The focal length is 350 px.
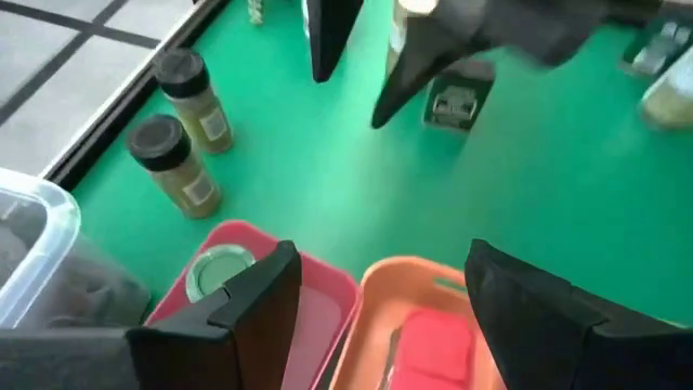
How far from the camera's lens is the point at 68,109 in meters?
1.515

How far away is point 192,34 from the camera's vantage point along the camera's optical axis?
48.1 centimetres

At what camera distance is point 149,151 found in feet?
0.872

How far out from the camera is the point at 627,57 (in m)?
0.472

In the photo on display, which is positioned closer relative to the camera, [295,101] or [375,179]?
[375,179]

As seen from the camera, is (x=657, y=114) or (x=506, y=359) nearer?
(x=506, y=359)

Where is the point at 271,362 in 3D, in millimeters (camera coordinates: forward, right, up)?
(77, -17, -36)

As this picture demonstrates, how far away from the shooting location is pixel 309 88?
0.447 meters

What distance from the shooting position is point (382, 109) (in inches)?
7.43

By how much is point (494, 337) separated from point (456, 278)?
17.6 centimetres

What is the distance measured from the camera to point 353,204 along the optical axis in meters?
0.368

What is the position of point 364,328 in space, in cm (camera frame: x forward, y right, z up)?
(29.1, 1.2, -10.9)

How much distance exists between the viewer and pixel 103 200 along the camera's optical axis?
363 mm

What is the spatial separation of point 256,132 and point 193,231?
13.5 cm

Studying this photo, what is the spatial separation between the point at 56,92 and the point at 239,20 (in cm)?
157.5

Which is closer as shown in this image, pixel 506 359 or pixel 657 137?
pixel 506 359

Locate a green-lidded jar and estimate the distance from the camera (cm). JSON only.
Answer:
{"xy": [217, 270], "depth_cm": 21.8}

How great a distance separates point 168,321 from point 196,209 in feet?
0.993
